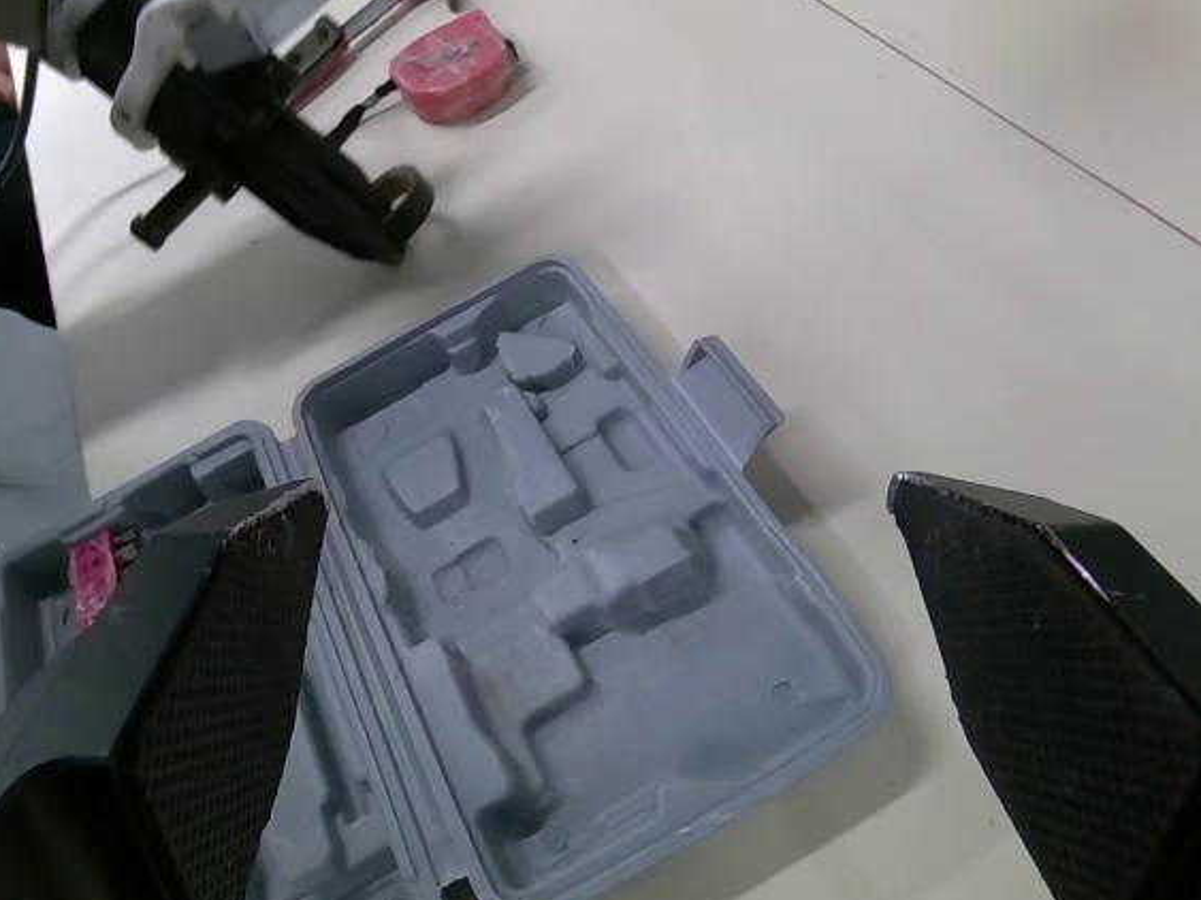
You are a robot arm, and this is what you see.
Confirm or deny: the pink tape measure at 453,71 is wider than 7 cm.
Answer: no
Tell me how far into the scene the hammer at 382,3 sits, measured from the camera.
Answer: around 47 cm
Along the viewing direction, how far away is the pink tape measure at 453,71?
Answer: around 40 cm
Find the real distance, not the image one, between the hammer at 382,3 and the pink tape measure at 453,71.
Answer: around 11 cm
